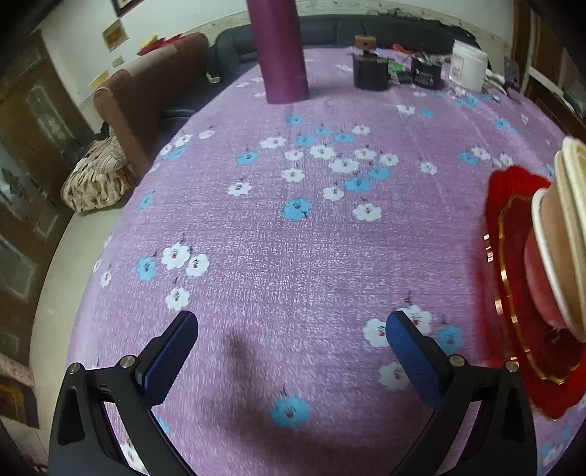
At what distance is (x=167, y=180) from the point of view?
0.709ft

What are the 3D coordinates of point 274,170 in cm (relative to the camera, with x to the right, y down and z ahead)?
(-1.7, -7.0, 20.1)

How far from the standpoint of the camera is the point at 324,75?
0.323 m

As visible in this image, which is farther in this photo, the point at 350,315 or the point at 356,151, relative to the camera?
the point at 356,151

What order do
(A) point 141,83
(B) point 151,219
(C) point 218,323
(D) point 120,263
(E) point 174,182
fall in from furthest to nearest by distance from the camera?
(A) point 141,83, (E) point 174,182, (B) point 151,219, (D) point 120,263, (C) point 218,323

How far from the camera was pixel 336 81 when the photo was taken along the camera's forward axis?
11.93 inches

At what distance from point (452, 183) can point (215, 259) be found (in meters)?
0.219

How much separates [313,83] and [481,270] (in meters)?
0.361

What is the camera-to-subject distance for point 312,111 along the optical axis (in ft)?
0.823

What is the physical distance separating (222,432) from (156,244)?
6.26 inches

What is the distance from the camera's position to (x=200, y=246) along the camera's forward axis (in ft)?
0.550

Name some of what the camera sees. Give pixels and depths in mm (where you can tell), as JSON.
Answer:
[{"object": "white jar", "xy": [468, 70]}, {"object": "small dark jar", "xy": [369, 70], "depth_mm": 247}, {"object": "tall purple flask", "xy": [280, 51]}, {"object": "counter", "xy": [293, 234], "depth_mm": 162}]

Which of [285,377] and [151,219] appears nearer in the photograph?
[285,377]

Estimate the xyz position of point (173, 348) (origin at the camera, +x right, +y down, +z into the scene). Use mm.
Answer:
(-51, 44, 79)

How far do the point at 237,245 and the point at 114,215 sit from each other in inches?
77.05

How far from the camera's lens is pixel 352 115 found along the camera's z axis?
0.237 meters

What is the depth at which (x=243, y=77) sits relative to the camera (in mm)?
375

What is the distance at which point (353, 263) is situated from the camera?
14.6 centimetres
